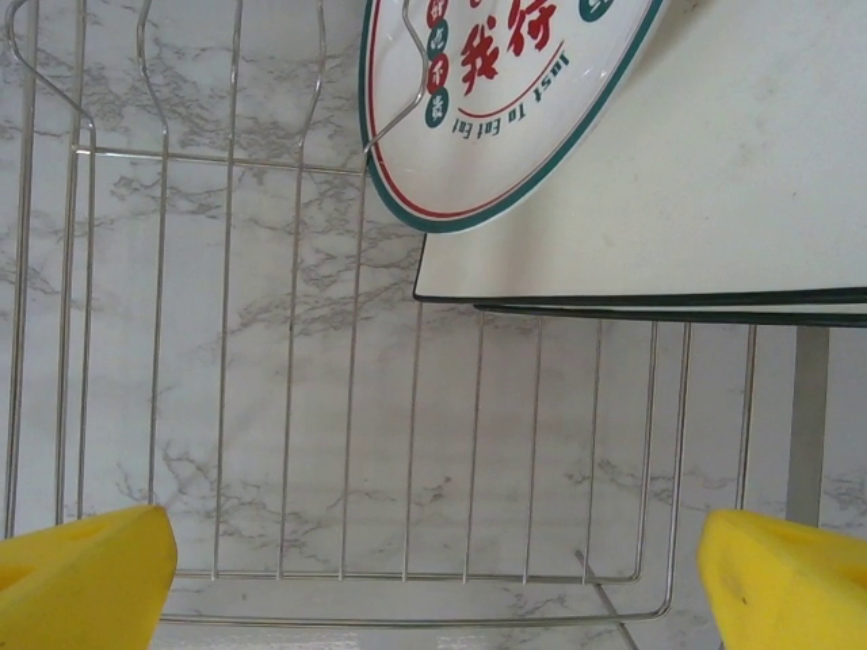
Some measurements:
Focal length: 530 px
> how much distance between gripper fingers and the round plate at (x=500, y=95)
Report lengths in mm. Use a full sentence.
The gap from the gripper tips to the round plate at (x=500, y=95) is around 153 mm.
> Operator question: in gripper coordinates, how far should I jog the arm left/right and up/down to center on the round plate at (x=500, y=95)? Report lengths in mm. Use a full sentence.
The sideways and vertical offset from the gripper's axis to the round plate at (x=500, y=95) is 22 mm right and 69 mm up.
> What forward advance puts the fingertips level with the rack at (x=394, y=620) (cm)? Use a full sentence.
In the pointing direction, the distance still to close between the jaws and the rack at (x=394, y=620) is 12 cm.
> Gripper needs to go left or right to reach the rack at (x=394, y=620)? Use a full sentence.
To bring the tool in line with the rack at (x=394, y=620), nudge it left.
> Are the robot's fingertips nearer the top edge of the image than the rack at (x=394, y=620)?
Yes.
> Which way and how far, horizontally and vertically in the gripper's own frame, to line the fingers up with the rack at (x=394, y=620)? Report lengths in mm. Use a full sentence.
To line the gripper up with the rack at (x=394, y=620) in its own frame, it should move 22 mm left and 186 mm down.
